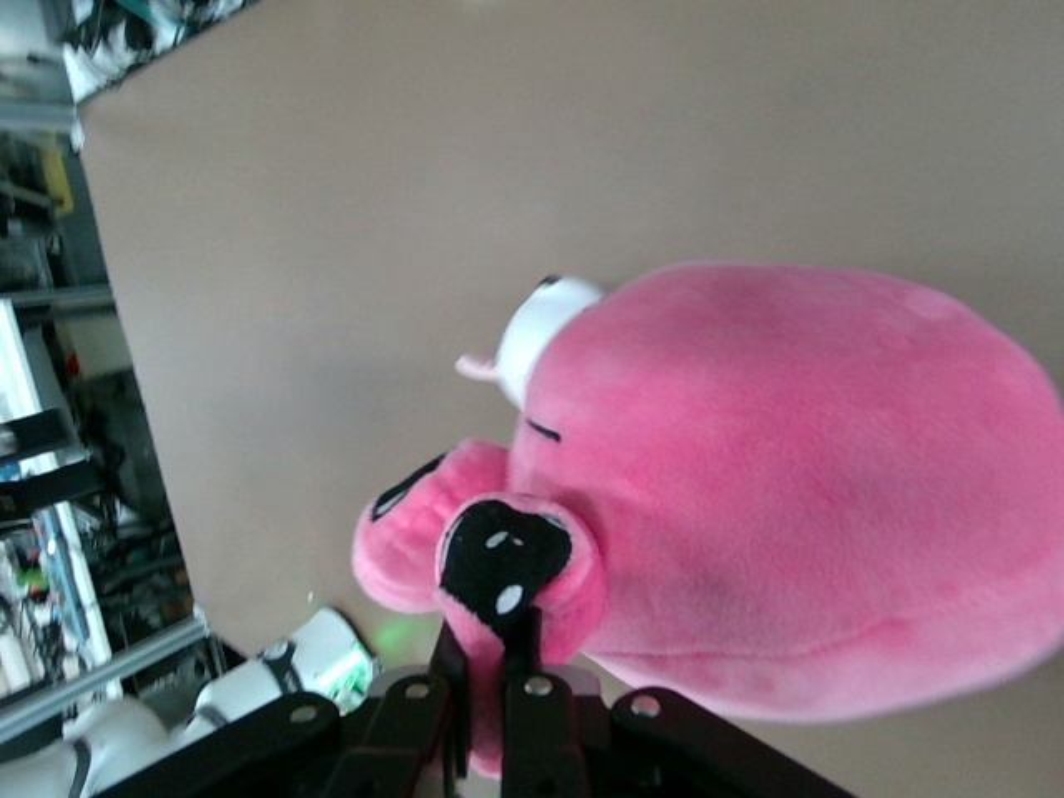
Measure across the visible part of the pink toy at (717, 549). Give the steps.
True size ~ 14.5 cm
Edge pixels: (674, 267), (743, 716)
Size in pixels = sqrt((743 - 674)**2 + (716 - 267)**2) = 454 px
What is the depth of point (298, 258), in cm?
93.3
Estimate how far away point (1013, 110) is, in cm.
40.4
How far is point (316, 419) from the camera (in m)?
1.011
